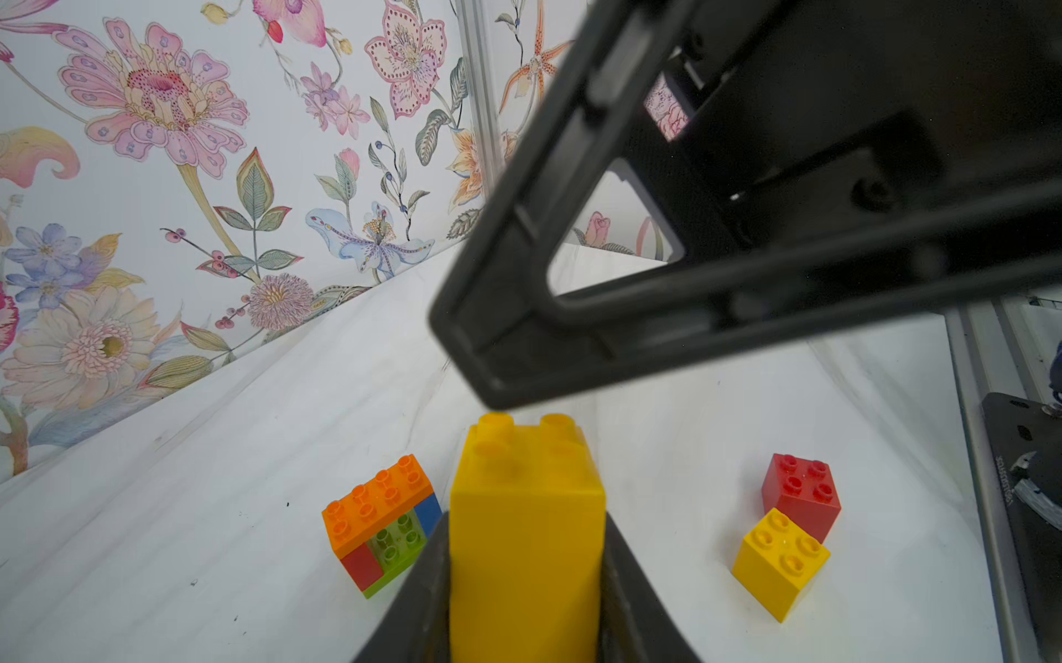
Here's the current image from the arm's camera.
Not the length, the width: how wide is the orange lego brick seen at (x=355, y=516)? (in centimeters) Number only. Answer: 3.0
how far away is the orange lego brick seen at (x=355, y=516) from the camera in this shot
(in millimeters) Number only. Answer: 233
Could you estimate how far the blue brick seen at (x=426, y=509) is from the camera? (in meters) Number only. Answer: 0.251
